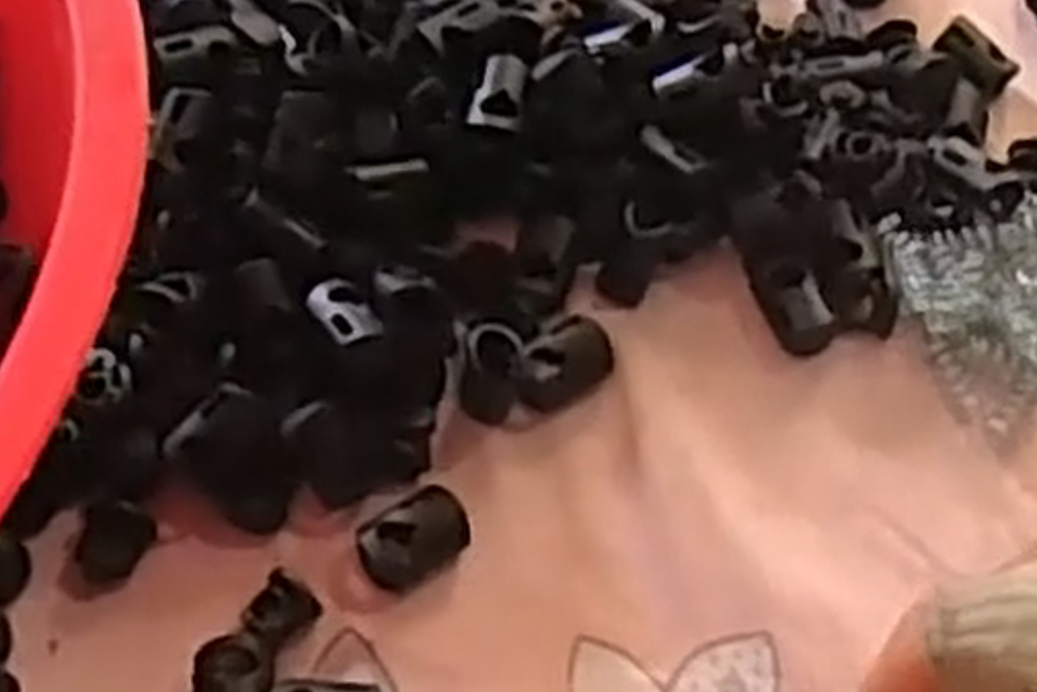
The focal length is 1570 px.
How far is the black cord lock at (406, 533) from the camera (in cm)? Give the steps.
Edge pixels: (362, 572), (464, 508)
Physical span ≈ 2.2 cm
Span in the image = √((464 − 362)² + (572 − 508)²) = 120 px
Depth = focal length × physical span / span in the image = 1570 × 2.2 / 120 = 28.8 cm
